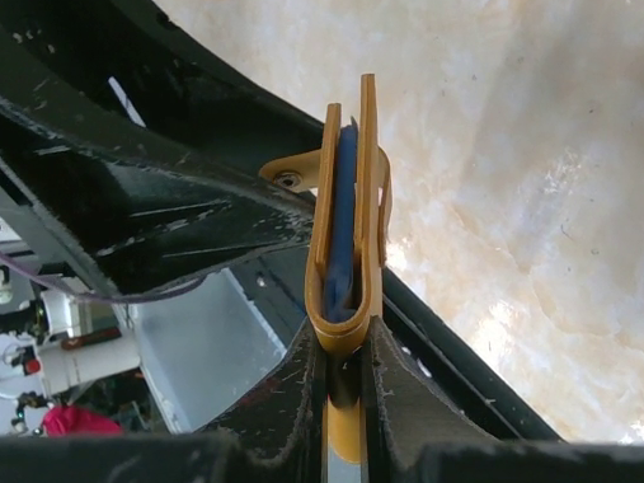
The distance between the lens and the point at (413, 249) is 332 mm.
The camera sees the point at (261, 348) at a depth of 545 mm.
The camera's distance to the point at (526, 164) comes out to 251 mm.
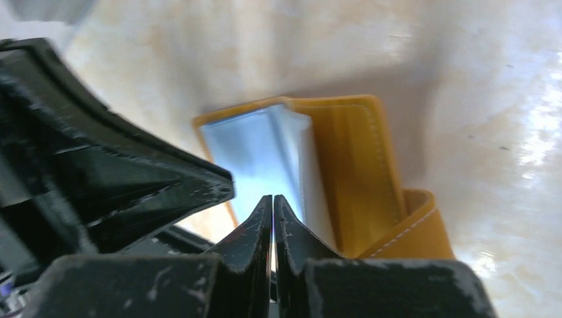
The distance between the lens and the point at (2, 148) is 104 mm.
The camera sees the point at (93, 200) at a depth of 143 mm.
The camera's distance to the point at (50, 130) comes out to 115 mm.
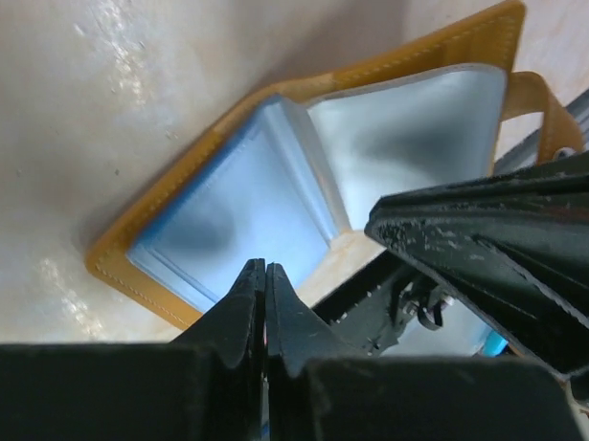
The distance between the lens and the point at (106, 87) is 101 mm.
The camera sees the point at (199, 88) at a depth of 120 mm.
The camera's distance to the point at (158, 121) comes out to 116 mm.
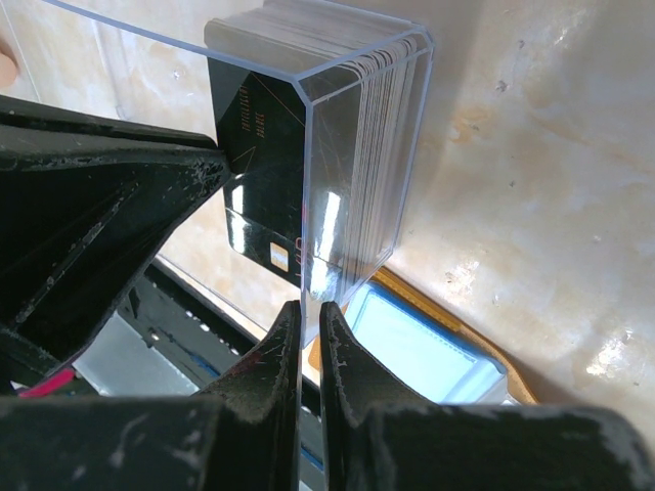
The distance between the lens and the point at (599, 145) is 120 mm.
The camera sees the point at (309, 411) at a depth of 322 mm.
The camera's distance to the point at (195, 71) comes out to 206 mm.
